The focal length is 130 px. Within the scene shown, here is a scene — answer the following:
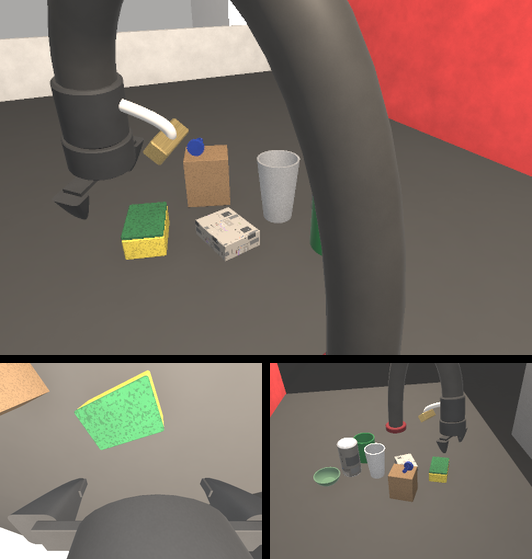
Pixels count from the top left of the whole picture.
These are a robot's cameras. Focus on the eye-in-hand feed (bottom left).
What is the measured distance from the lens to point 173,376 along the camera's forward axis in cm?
14.3

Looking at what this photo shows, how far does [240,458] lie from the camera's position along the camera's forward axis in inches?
7.84

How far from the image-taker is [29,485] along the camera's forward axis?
35.0 cm

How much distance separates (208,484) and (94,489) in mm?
263

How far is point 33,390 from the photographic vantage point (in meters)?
0.151

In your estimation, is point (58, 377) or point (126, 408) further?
point (58, 377)

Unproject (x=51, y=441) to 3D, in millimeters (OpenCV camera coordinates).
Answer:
(-144, -35, 233)

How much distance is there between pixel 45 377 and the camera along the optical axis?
0.163 m

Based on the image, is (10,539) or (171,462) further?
(10,539)

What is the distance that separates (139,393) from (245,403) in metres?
0.129

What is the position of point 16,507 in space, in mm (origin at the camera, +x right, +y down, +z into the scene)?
(-414, 168, 467)

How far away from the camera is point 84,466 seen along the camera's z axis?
264 millimetres

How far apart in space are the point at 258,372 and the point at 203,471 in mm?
146

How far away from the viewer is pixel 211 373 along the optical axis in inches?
5.37

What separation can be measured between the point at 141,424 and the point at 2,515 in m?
0.742

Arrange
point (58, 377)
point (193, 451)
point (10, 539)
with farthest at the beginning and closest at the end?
1. point (10, 539)
2. point (193, 451)
3. point (58, 377)

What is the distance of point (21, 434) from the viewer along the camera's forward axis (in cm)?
23.2
